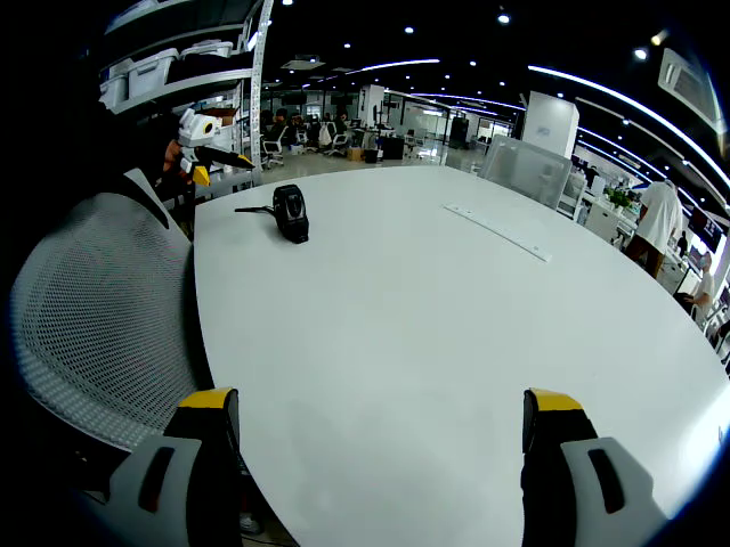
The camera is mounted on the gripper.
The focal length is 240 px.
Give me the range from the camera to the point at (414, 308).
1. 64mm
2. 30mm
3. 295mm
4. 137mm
3
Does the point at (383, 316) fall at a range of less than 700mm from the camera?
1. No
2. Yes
2
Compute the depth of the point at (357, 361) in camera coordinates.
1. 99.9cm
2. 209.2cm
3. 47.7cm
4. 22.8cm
4
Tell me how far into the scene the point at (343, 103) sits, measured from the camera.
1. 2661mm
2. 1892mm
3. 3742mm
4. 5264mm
4
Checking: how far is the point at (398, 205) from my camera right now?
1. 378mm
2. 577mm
2
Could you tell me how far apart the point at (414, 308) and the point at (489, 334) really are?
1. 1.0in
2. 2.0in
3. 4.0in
3
